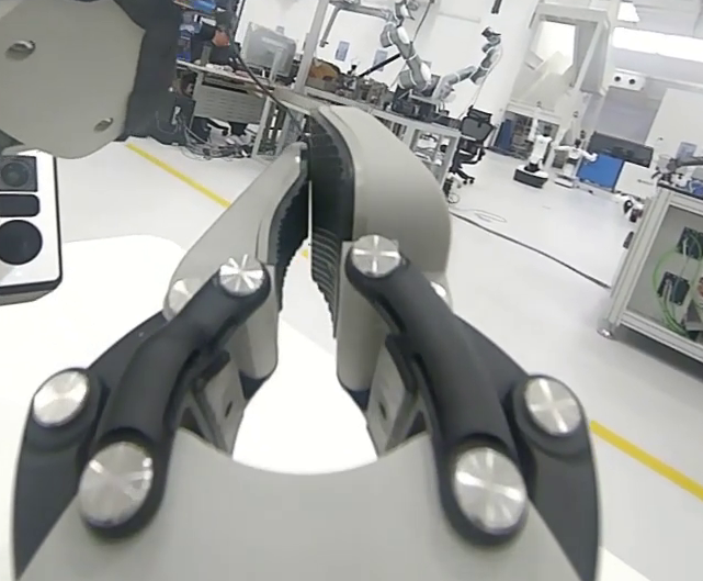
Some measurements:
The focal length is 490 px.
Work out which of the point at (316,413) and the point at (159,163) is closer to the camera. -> The point at (316,413).
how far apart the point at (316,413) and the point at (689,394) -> 2.87 m.
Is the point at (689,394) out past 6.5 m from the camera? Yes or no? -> No.
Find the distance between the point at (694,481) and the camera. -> 2.23 m.
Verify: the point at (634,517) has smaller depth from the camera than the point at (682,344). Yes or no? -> Yes.
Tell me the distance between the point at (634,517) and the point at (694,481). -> 0.48 m.
